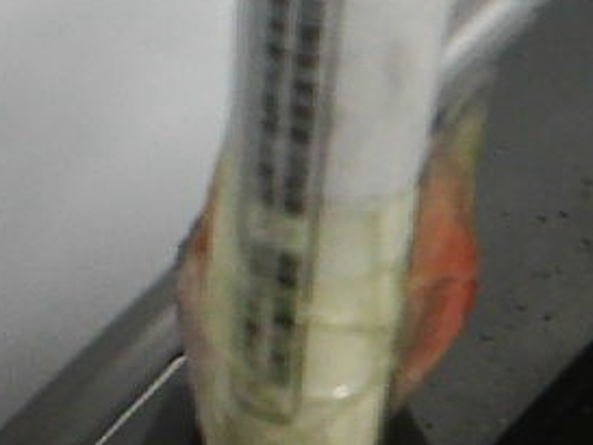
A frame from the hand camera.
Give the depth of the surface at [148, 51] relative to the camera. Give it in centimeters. 20.5 centimeters
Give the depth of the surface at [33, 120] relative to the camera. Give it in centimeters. 19.9 centimeters
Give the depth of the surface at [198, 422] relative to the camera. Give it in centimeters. 10.0 centimeters
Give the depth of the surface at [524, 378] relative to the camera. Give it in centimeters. 106.7 centimeters
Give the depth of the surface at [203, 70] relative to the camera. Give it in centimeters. 21.6 centimeters
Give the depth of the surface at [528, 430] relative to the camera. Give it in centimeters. 102.1 centimeters
